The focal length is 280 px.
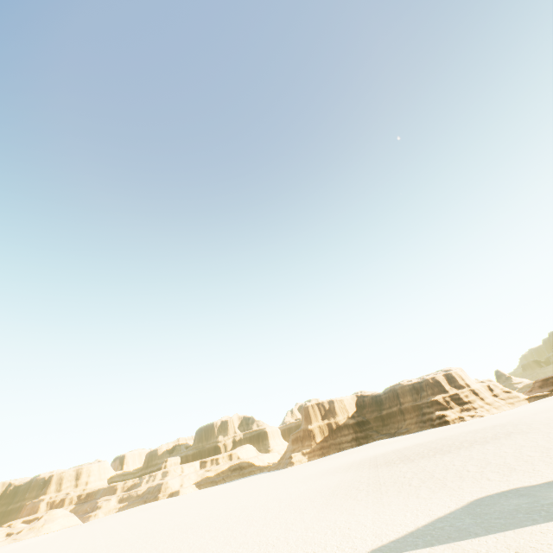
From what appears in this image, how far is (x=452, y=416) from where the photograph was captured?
69.8 metres

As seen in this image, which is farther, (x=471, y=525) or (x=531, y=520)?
(x=471, y=525)

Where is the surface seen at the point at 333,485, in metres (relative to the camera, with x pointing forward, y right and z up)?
(26.73, 5.47, -20.18)

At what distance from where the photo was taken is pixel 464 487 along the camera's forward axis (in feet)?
46.3

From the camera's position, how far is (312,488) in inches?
1109

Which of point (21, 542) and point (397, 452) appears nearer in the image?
point (397, 452)

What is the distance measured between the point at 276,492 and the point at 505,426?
3138 centimetres

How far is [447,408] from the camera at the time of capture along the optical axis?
7362cm

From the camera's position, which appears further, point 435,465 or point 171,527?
point 171,527

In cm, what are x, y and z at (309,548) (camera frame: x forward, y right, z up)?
(1152, 139, -1132)

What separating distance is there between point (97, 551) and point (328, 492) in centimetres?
2205

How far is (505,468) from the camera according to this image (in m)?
15.7

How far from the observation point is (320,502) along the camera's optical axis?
20.2 m

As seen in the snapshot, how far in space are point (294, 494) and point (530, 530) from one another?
971 inches

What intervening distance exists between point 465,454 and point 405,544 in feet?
63.6

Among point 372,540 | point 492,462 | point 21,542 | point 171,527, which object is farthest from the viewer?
point 21,542

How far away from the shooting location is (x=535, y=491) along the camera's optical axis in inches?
435

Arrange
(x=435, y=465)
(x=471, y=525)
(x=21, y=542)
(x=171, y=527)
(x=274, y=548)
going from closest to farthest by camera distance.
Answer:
(x=471, y=525), (x=274, y=548), (x=435, y=465), (x=171, y=527), (x=21, y=542)

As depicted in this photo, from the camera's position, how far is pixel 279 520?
59.1 feet

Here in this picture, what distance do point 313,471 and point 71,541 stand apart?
3807 centimetres

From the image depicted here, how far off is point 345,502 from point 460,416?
69.1 metres

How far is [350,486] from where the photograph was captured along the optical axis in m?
23.7

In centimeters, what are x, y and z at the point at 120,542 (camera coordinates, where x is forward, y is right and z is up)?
(2725, -1537, -2619)
